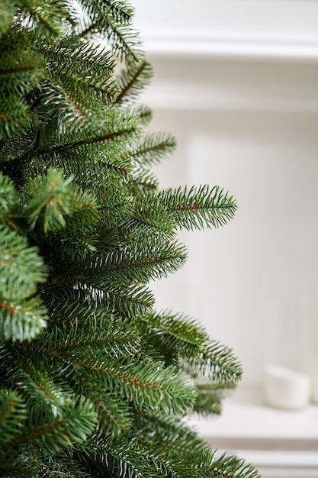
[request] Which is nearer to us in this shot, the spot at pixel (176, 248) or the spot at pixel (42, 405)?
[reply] the spot at pixel (42, 405)
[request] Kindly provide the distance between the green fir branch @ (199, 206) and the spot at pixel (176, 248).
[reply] approximately 6.7 centimetres
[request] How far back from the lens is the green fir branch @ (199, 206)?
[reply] approximately 92.5 centimetres
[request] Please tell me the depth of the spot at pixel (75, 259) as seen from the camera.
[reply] approximately 90.6 centimetres
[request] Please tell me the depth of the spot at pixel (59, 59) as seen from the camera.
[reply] approximately 91.6 centimetres
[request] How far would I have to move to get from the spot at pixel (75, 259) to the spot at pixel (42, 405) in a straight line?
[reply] approximately 18.8 centimetres
